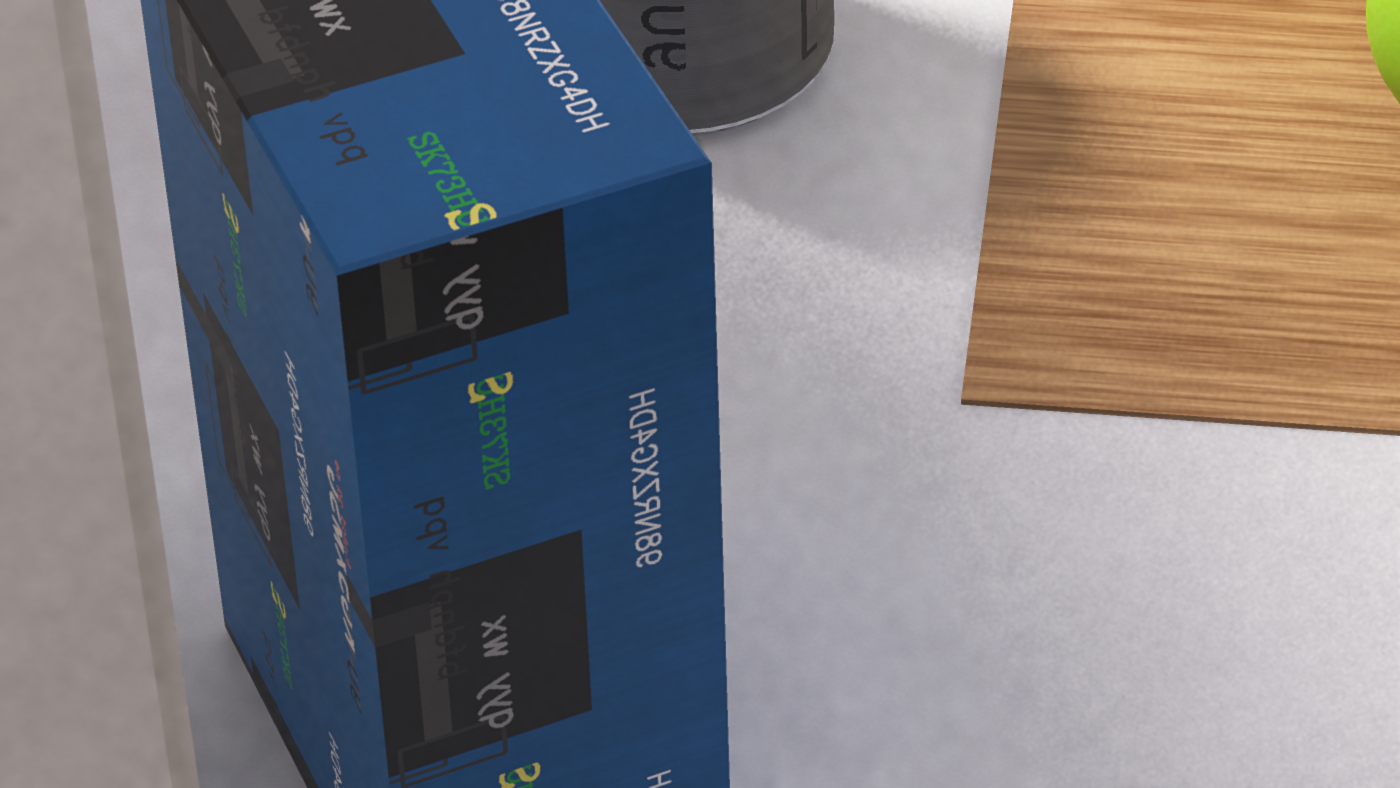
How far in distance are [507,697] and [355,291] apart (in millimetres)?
97

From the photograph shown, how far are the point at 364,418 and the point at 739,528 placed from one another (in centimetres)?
18.3

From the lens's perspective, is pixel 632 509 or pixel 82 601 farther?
pixel 632 509

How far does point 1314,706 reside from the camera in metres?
0.831

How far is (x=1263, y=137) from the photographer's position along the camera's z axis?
3.106ft

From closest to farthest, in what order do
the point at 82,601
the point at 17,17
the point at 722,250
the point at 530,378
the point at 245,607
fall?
1. the point at 17,17
2. the point at 82,601
3. the point at 530,378
4. the point at 245,607
5. the point at 722,250

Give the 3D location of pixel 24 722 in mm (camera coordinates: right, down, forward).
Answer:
(-76, 37, 517)

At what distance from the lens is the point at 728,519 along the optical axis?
87.0cm

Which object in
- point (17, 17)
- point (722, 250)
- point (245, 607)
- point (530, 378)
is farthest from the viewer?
point (722, 250)

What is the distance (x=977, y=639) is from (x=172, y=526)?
15.5cm

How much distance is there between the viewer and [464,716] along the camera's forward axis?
2.455 feet

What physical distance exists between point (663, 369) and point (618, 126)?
42mm

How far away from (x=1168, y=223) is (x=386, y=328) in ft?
0.920

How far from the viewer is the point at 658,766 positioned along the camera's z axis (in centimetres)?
77.6

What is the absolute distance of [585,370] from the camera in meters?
0.710

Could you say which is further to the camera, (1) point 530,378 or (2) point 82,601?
(1) point 530,378

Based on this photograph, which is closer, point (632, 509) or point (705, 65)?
point (632, 509)

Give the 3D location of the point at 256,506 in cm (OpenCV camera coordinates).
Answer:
(-7.6, 1.9, 78.8)

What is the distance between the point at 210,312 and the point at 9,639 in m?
0.270

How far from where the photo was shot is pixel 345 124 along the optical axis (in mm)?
700

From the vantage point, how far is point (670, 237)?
0.699 meters

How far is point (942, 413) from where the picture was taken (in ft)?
2.921

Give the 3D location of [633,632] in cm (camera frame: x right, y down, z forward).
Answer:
(-1.1, 3.9, 75.2)
